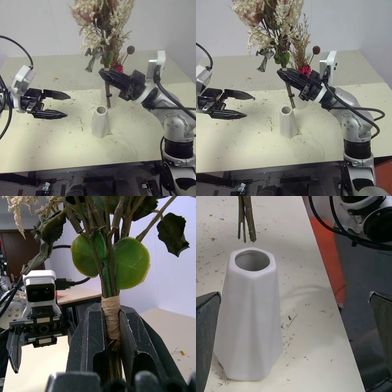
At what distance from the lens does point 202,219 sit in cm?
50.8

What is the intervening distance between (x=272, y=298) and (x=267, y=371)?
0.327 ft

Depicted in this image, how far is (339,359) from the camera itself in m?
0.313

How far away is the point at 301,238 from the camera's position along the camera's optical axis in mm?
511

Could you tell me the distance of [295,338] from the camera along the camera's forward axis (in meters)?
0.325

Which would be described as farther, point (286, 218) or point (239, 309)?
point (286, 218)

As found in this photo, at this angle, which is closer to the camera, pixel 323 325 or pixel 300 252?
pixel 323 325

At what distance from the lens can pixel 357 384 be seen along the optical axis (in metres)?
0.294

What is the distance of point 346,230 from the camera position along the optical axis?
40.0cm

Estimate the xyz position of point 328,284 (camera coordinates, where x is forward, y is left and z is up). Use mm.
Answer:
(416, -57, 16)

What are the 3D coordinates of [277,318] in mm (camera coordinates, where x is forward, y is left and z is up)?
(237, 16, -24)

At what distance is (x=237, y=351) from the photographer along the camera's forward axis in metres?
0.235

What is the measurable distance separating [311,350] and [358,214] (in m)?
0.201

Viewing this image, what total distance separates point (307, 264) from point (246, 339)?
0.250m

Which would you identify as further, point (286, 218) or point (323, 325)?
point (286, 218)

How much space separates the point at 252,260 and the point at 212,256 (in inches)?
9.09

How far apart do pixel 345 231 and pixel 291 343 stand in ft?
0.662

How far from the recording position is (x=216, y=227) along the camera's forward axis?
0.491 meters

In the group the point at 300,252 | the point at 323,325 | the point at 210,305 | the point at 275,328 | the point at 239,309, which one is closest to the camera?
the point at 210,305

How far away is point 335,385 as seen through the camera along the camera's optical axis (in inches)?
11.31

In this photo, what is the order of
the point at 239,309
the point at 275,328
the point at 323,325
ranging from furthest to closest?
the point at 323,325, the point at 275,328, the point at 239,309

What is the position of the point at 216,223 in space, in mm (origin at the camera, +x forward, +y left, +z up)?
(501, 163, 146)

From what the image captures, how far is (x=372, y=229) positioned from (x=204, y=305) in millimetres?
328
